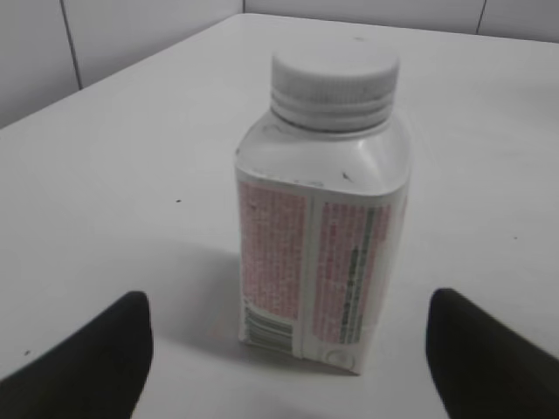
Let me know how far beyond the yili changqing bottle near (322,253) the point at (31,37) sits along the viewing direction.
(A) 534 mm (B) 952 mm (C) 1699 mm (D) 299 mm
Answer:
D
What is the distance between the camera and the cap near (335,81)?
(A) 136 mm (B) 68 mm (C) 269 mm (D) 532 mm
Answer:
A
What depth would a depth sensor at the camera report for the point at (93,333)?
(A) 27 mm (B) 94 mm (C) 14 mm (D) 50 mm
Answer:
B
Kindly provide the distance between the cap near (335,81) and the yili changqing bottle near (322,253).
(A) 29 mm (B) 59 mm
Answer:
B
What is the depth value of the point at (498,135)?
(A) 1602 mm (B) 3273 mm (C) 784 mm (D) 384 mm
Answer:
D
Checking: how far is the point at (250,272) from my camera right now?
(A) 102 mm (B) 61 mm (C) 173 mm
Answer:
C
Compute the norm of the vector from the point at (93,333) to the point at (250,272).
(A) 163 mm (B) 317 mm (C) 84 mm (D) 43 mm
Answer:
C
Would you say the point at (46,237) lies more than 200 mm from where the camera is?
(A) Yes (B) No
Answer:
A
